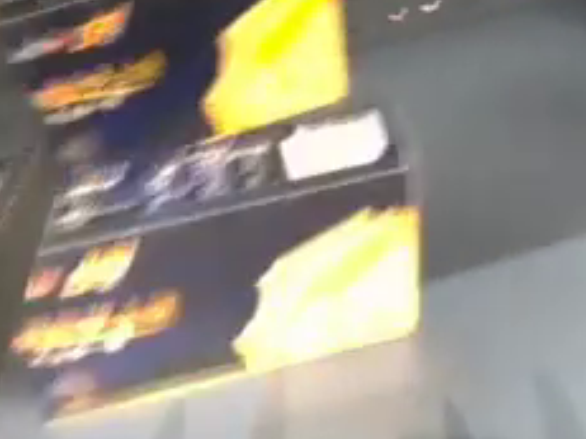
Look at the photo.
<question>Tell me the distance between the camera and the surface at <435, 333>. I need it in m. Roughly is fine. Return JSON.</question>
<answer>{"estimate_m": 0.35}</answer>
<question>how much deeper in the frame is the surface at <140, 100> than the surface at <52, 313>
I need it in m. Roughly is fine. Return JSON.</question>
<answer>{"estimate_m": 0.12}</answer>
<question>in the picture how much farther away the surface at <143, 359> is than the surface at <110, 216>
I need it in m. Roughly is fine. Return JSON.</question>
<answer>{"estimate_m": 0.05}</answer>
<question>Estimate the true distance between the surface at <435, 333> and the surface at <143, 359>. I need it in m. Roughly is fine. Return JSON.</question>
<answer>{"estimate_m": 0.12}</answer>
<question>Distance, the surface at <140, 100> to the surface at <52, 313>? I need it in m. Roughly is fine. Return JSON.</question>
<answer>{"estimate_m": 0.15}</answer>
<question>distance between the surface at <110, 216> and the surface at <34, 16>? I need it in m. Roughly is fine. Return JSON.</question>
<answer>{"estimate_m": 0.13}</answer>
